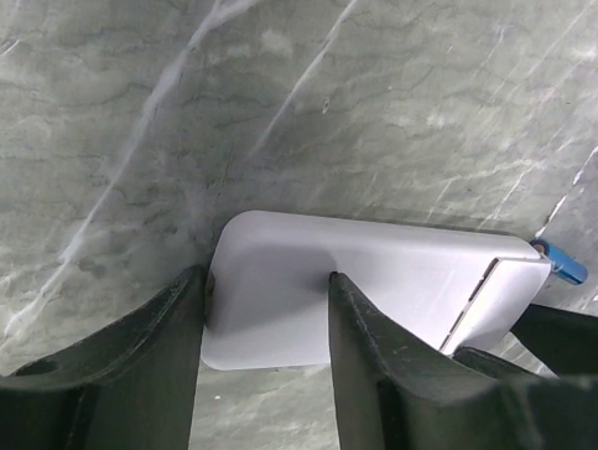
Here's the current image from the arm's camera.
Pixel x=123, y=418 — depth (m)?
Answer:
Around 0.069 m.
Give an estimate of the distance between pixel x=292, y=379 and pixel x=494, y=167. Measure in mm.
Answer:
Roughly 116 mm in a straight line.
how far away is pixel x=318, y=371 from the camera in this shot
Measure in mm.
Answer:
207 mm from the camera.
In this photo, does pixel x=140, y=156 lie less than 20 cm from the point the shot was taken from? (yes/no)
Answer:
yes
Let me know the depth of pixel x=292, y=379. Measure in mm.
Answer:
That's 204 mm.
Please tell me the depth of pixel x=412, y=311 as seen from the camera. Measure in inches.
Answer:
About 7.0 in from the camera.
